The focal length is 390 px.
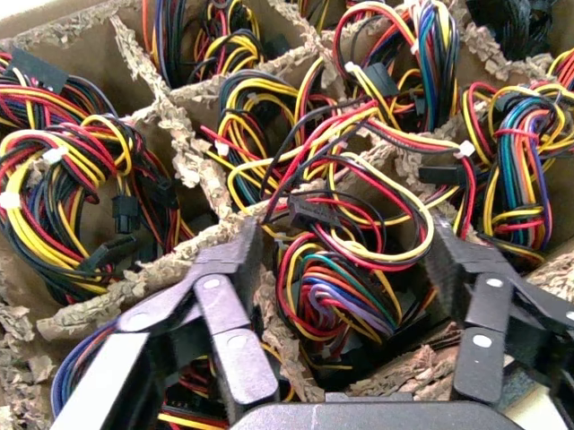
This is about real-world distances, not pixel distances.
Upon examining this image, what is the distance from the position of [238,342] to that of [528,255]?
0.148m

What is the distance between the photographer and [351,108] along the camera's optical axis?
208mm

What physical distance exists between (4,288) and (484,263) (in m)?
0.178

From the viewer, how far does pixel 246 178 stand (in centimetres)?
19.4

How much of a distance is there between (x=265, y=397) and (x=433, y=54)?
0.541 ft

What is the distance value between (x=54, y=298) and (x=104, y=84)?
0.134 metres

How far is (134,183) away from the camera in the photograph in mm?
207

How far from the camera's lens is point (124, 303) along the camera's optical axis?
0.164m

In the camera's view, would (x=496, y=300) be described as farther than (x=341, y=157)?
No

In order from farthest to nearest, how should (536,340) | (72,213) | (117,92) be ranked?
1. (117,92)
2. (72,213)
3. (536,340)

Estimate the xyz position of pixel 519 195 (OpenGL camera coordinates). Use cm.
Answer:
(10.4, 0.9, -16.6)

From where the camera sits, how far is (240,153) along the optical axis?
0.192m

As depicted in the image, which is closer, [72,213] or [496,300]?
[496,300]

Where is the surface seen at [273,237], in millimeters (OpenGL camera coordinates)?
(-6, -10, -177)

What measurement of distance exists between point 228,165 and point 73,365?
0.105 meters

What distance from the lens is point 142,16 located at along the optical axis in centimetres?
22.7

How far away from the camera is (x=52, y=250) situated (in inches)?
6.01

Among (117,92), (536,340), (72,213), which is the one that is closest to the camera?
(536,340)

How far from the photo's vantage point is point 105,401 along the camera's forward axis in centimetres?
7.6

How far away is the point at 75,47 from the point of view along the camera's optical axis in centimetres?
22.5

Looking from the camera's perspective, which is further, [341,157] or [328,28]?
[328,28]

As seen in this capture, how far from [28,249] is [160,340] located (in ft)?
0.274

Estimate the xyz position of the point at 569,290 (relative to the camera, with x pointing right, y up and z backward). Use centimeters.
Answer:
(10.4, -2.8, -13.5)
